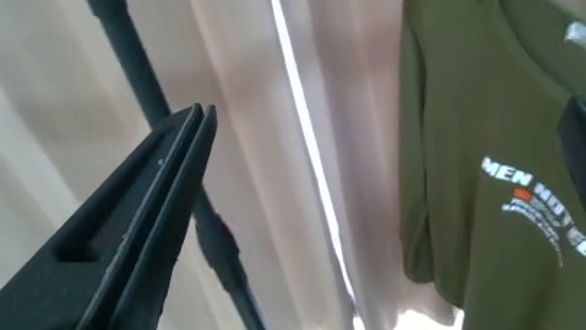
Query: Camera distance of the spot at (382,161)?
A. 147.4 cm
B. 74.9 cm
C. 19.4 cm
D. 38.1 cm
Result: B
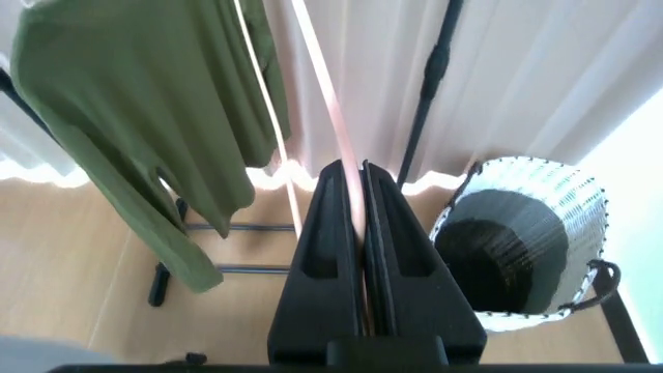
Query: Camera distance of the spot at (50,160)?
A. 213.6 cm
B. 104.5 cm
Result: B
